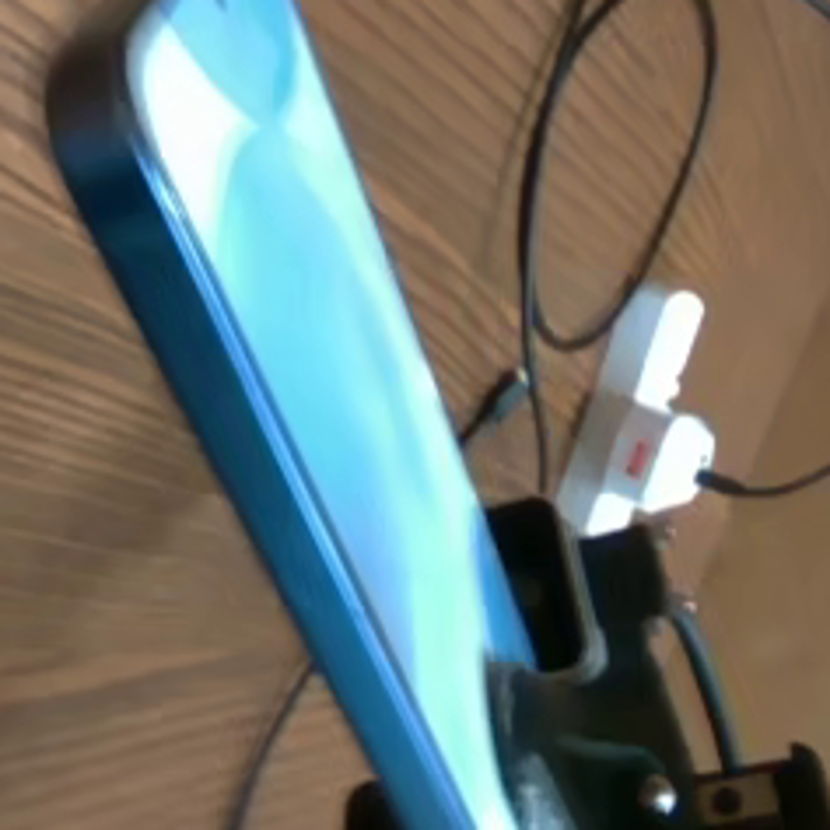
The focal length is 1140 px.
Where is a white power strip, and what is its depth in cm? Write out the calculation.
Pixel: (646, 446)
Edge pixels: (593, 398), (712, 440)
Apparent size = sqrt((712 - 593)^2 + (440 - 398)^2) = 126 px
Physical size ≈ 6.4 cm
Distance = focal length * physical size / apparent size = 1140 * 6.4 / 126 = 57.9 cm
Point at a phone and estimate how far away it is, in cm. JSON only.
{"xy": [194, 120], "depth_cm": 9.5}
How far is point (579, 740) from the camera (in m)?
0.192
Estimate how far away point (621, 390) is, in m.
0.571
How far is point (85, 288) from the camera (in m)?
0.279
